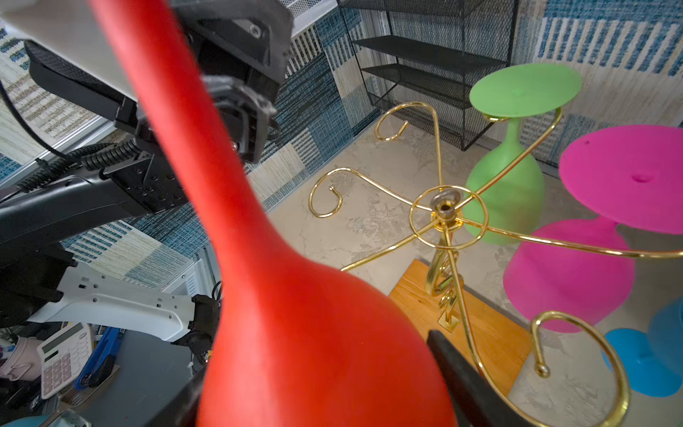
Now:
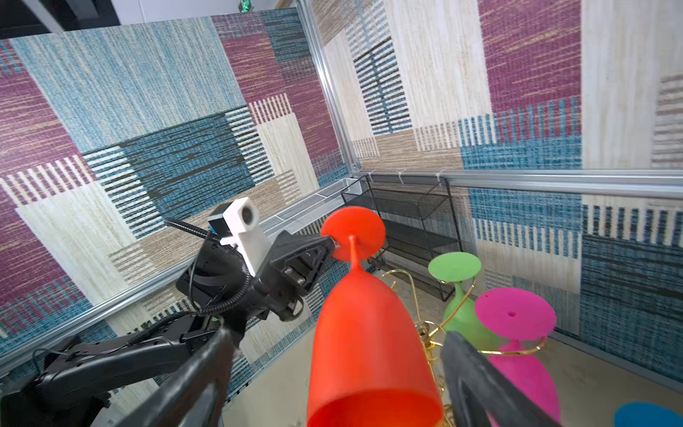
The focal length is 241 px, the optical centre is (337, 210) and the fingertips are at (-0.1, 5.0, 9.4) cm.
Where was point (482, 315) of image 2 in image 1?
[576, 180]
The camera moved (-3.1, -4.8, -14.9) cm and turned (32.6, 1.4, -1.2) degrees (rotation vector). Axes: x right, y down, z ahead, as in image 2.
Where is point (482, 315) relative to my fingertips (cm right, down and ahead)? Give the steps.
Match in image 1: (576, 180)
Lens distortion: small
With the camera's turn undone = (576, 180) rotated by (-32.6, -1.4, 1.2) degrees = (588, 330)
Disparity in x = 588 - 482 = 106 px
Pixels from centre = 588 - 337 = 251 px
Depth = (focal length × move right - pixels from centre × move ahead) / disparity = (241 × (-3.1) - 251 × (-14.9)) / 106 = (-747.1 - (-3739.9)) / 106 = 2992.8 / 106 = 28.2 cm
Right of the camera ≈ 17.0 cm
Down from the camera ≈ 11.5 cm
Offset = (right, down, depth) - fingertips = (17.0, 11.5, 28.2) - (-0.1, 5.0, 9.4) = (17.1, 6.5, 18.8) cm
Between the fingers? no
